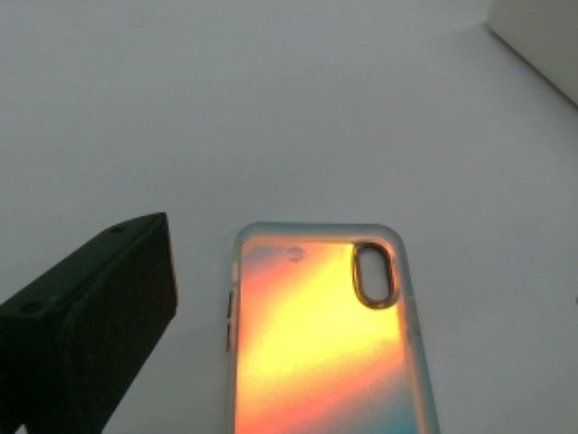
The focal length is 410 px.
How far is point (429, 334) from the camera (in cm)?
17.5
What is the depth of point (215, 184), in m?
0.199
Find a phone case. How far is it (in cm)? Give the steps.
Position in the image: (332, 387)
Opposite edges: (230, 337), (419, 334)
Apparent size = sqrt((419 - 230)**2 + (337 - 334)**2) = 189 px
Real size ~ 7.7 cm
Depth = focal length * real size / apparent size = 410 * 7.7 / 189 = 16.7 cm
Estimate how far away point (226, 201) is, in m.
0.195
